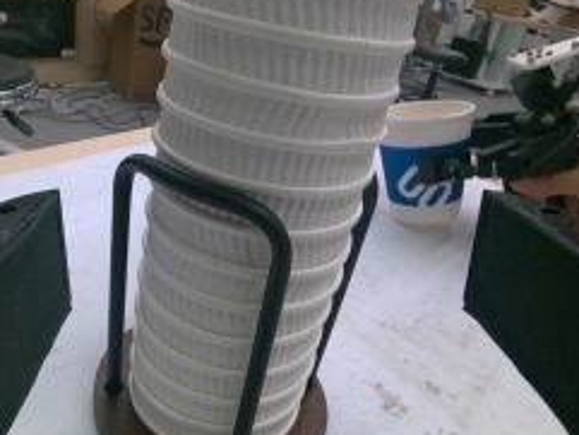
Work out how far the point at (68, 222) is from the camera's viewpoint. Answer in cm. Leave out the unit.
35.8

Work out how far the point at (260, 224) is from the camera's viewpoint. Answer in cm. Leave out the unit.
15.1

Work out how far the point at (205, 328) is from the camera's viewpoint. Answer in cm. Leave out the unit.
17.7

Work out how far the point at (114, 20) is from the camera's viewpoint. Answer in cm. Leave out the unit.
255.6

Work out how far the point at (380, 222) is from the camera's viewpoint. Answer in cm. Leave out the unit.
46.8

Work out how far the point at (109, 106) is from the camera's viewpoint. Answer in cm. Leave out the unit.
249.4

